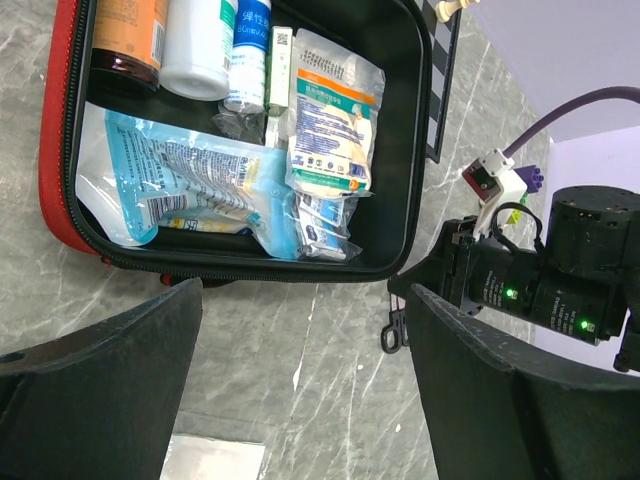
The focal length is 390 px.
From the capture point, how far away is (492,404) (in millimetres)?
74

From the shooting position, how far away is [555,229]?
0.936ft

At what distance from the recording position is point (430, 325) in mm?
116

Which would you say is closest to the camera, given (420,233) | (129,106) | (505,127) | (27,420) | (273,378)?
(27,420)

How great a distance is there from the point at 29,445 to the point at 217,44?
243 millimetres

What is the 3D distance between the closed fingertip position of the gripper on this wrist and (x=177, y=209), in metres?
0.136

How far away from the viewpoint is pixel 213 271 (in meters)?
0.216

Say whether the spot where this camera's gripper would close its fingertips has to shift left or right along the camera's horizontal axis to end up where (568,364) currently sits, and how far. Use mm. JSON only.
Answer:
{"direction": "right", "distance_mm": 54}

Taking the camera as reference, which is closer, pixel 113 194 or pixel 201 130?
pixel 113 194

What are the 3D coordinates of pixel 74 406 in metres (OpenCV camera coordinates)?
(-0.046, 0.031, 0.072)

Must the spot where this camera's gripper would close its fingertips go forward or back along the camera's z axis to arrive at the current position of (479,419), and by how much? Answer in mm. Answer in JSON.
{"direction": "back", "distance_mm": 68}

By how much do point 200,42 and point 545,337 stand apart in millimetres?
815

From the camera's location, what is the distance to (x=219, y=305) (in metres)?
0.309

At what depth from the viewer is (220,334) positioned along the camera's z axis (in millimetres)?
309

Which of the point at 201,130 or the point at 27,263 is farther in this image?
the point at 201,130

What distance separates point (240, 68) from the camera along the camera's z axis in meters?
0.274

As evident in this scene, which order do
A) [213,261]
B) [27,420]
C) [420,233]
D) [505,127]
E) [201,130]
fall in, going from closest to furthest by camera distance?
[27,420], [213,261], [201,130], [420,233], [505,127]

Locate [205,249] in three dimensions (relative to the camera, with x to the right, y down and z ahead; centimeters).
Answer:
(-8.3, 0.5, 28.6)

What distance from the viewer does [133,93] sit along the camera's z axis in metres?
0.250

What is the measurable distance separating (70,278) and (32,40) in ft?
0.473

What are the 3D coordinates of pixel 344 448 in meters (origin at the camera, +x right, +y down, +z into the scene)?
(0.026, 0.210, 0.397)

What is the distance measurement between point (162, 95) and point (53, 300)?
150 millimetres

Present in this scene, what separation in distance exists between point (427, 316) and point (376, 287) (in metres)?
0.324

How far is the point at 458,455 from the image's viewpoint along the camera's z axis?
0.304 ft

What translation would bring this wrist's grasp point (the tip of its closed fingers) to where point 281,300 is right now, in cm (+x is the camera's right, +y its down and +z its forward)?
(-2.7, 3.4, 20.1)

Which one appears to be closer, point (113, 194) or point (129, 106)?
point (113, 194)

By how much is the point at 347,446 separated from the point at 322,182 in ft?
0.894
